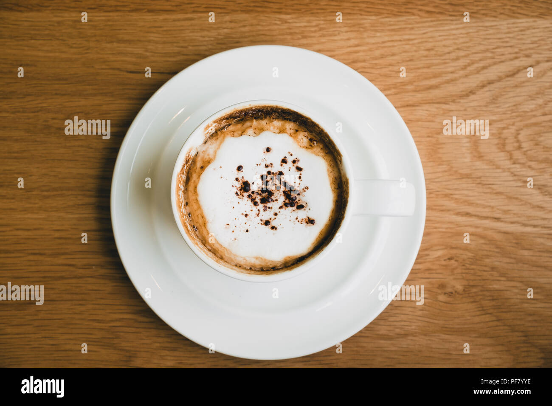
- object width the milk foam: 67 millimetres
- the white coffee cup_width: 74 millimetres
- real length of the white coffee cup: 111 millimetres
- the cup rim real width: 83 millimetres
- estimated depth of the white saucer: 211 millimetres
